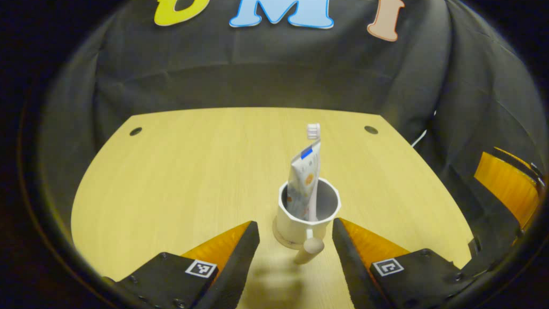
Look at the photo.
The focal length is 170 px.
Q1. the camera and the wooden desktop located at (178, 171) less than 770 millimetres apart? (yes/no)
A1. yes

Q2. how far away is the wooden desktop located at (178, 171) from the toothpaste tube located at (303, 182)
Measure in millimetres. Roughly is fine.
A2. 327

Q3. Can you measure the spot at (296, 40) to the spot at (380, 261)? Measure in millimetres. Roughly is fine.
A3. 668

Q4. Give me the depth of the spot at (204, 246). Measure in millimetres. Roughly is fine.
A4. 95

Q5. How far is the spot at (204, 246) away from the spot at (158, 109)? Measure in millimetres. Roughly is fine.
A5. 817

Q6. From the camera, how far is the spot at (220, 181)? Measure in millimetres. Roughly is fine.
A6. 357

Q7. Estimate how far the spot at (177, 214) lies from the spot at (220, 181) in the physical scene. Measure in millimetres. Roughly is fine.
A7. 128

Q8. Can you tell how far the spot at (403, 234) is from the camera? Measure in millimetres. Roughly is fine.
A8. 244

